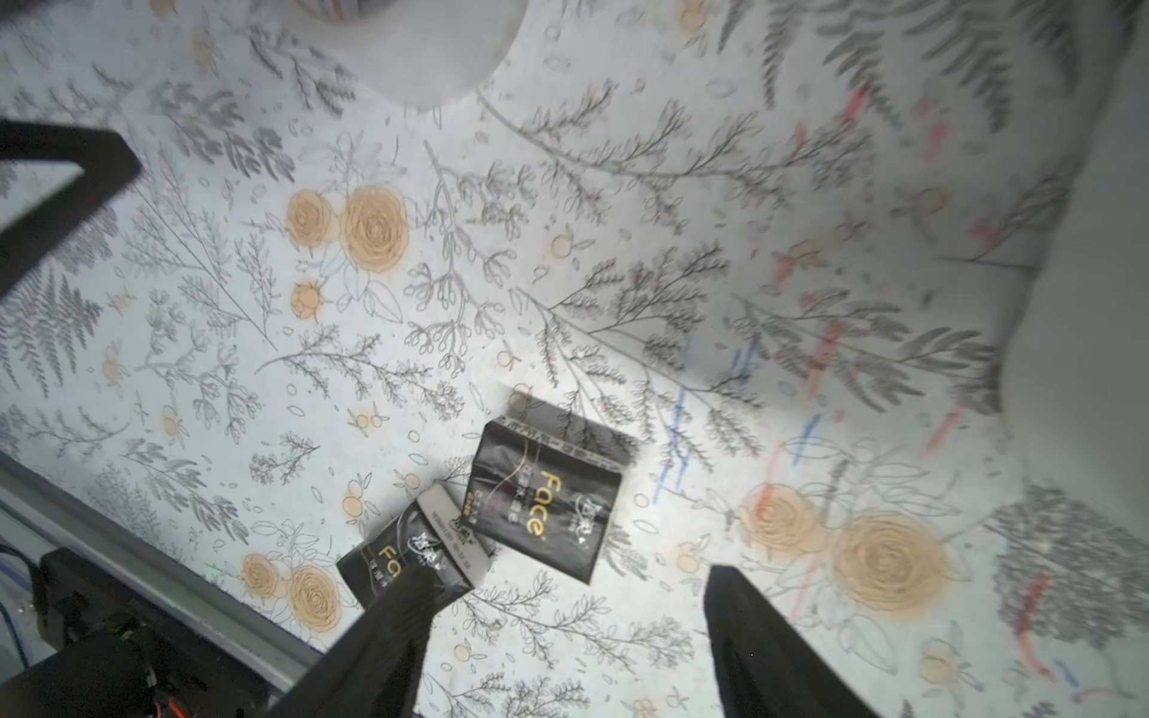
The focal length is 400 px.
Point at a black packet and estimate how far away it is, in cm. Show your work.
Pixel: (540, 487)
Opposite edges: (471, 467), (607, 525)
Span in pixels = sqrt((607 - 471)^2 + (525 - 467)^2) = 148 px
True span: about 6.1 cm
Distance from the camera = focal length * true span / span in pixels = 400 * 6.1 / 148 = 16.5 cm
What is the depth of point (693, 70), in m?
0.15
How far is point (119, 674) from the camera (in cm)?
24.1
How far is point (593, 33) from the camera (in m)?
0.16
